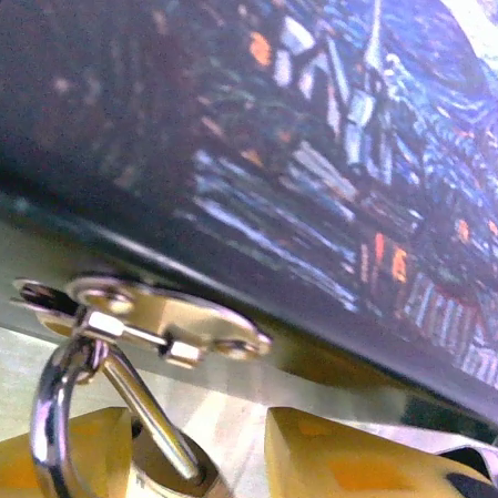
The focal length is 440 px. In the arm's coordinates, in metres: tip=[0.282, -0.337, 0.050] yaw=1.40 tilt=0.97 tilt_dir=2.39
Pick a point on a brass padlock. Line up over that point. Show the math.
Brass padlock: at (156, 476)
Where the gripper would land: (197, 402)
Error right in the image ≈ 0.002 m
Error up in the image ≈ -0.018 m
Image right, in the arm's axes = (cos(yaw), sin(yaw)) = (cos(1.40), sin(1.40)) = (0.170, 0.985)
Image up, in the arm's axes = (-sin(yaw), cos(yaw)) = (-0.985, 0.170)
Move = error right × image right + error up × image up = 0.002 × (0.170, 0.985) + (-0.018) × (-0.985, 0.170) = (0.018, -0.001) m
Target = tip + move = (0.282, -0.337) + (0.018, -0.001) = (0.300, -0.338) m
Length of the move = √(0.018² + (-0.001)²) = 0.018 m
Lined up before the move (within 0.02 m)? 0.018 < 0.02, so yes
